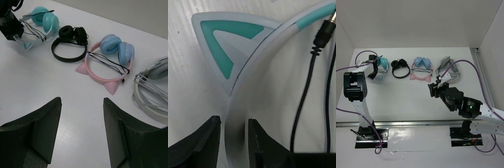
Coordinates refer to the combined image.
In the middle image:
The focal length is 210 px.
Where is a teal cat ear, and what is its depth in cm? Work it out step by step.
Location: (222, 41)
Edges: (194, 15), (250, 56)
Size in the image = sqrt((250 - 194)^2 + (56 - 15)^2) = 69 px
Real size ≈ 4.0 cm
Distance = focal length * real size / size in the image = 210 * 4.0 / 69 = 12.2 cm
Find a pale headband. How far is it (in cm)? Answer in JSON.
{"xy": [258, 59], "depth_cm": 12.2}
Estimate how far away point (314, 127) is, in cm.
16.7
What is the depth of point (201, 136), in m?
0.104
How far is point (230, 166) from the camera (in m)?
0.145
